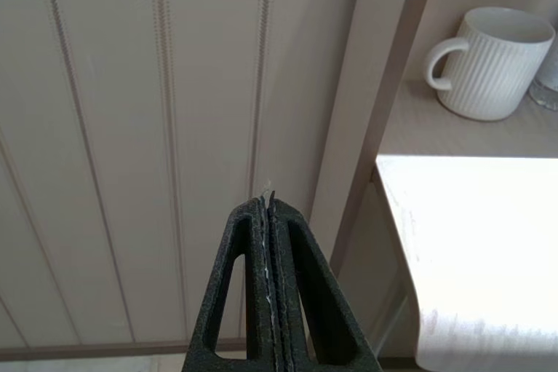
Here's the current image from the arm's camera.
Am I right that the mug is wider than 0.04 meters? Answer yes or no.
Yes

